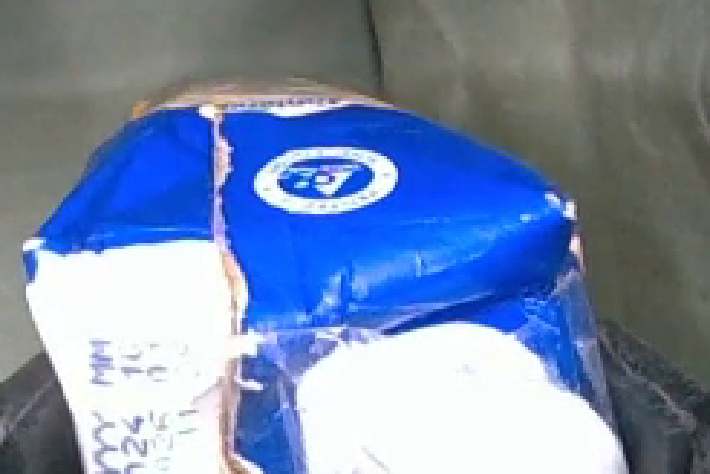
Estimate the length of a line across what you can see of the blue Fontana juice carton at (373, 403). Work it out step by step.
Actual size ≈ 5.1 cm
Edges: (83, 456), (597, 364)
Apparent size = sqrt((597 - 83)^2 + (456 - 364)^2) = 522 px
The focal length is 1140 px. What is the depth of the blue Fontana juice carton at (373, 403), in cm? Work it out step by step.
Distance from the camera = focal length * actual size / apparent size = 1140 * 5.1 / 522 = 11.1 cm
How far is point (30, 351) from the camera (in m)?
0.337
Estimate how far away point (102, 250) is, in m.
0.105
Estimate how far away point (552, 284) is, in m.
0.114
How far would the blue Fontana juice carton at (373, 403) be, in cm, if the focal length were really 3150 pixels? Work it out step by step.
Distance from the camera = focal length * actual size / apparent size = 3150 * 5.1 / 522 = 30.8 cm
